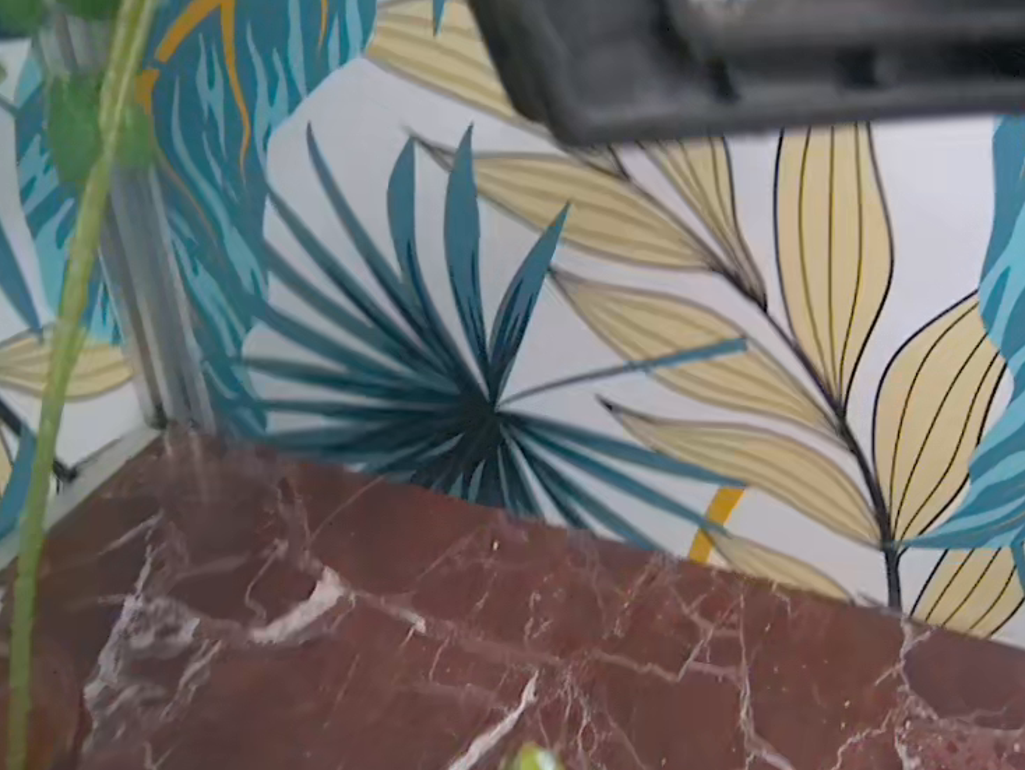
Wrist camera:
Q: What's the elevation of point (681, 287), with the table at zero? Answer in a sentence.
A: Measured up from the table, point (681, 287) is at 16.5 cm.
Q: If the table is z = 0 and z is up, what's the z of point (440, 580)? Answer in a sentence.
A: Point (440, 580) is 0.0 cm above the table.
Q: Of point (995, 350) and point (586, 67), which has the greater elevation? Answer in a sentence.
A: The one that's higher is point (586, 67).
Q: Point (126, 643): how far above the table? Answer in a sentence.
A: Relative to the table, the height of point (126, 643) is 0.0 cm.
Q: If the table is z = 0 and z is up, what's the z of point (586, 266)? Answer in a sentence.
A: Point (586, 266) is 16.6 cm above the table.
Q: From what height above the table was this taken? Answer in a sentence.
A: The camera is 43.2 cm above the table.
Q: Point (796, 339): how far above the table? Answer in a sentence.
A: Measured up from the table, point (796, 339) is at 14.6 cm.
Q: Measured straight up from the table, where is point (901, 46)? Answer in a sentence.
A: Measured up from the table, point (901, 46) is at 41.2 cm.
